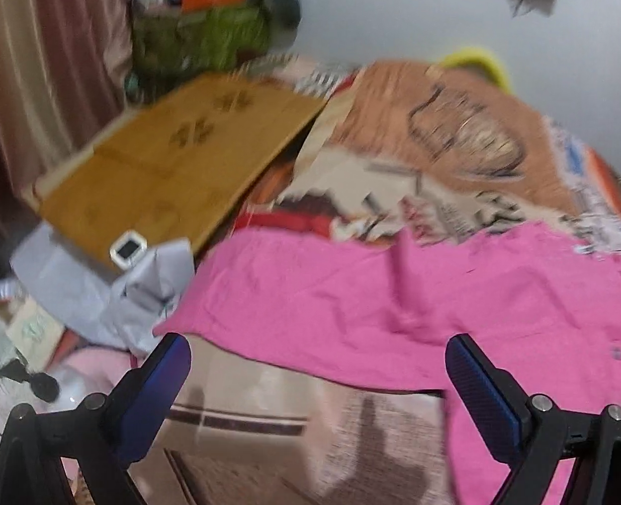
**Depth reading at point (79, 237)? Report lengths in mm.**
326

**What is the distance between the camera and point (299, 188)? Report lengths in mm.**
335

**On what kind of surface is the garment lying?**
The garment is lying on a patterned fabric cover.

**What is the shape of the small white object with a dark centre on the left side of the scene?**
It is roughly square with rounded corners.

**Find the distance between the wooden board seen at (175, 161) and the camera. Report lengths in mm.**
416

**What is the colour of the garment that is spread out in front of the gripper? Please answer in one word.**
Pink

**If you measured straight from the wooden board seen at (175, 161) to point (228, 265) with a ruler, what would you get? Report lengths in mm.**
277

